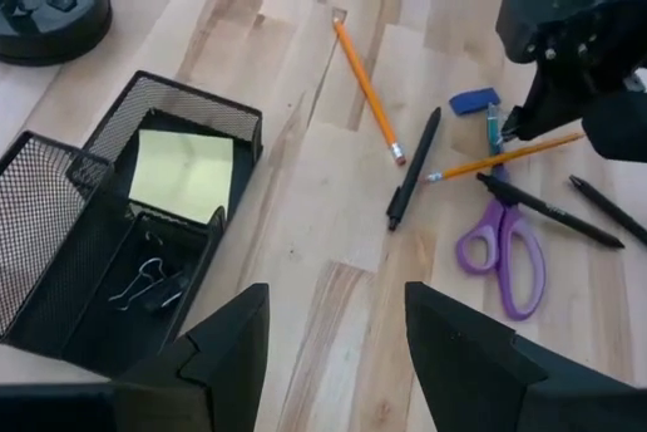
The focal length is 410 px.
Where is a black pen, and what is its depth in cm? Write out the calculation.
Location: (504, 190)
Edge pixels: (478, 178), (617, 248)
Size in the image = √((617 - 478)² + (248 - 178)²) = 156 px
True size ≈ 13.3 cm
Depth = focal length · true size / size in the image = 410 · 13.3 / 156 = 35.0 cm
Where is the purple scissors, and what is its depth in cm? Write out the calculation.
Location: (502, 225)
Edge pixels: (477, 224), (542, 292)
Size in the image = √((542 - 477)² + (292 - 224)²) = 94 px
True size ≈ 7.5 cm
Depth = focal length · true size / size in the image = 410 · 7.5 / 94 = 32.7 cm
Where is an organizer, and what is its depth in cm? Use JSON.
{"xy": [84, 231], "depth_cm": 24.6}
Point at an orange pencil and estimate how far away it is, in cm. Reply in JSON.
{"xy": [345, 42], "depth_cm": 41.0}
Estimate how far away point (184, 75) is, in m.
0.38
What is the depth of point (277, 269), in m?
0.31
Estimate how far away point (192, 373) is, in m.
0.06
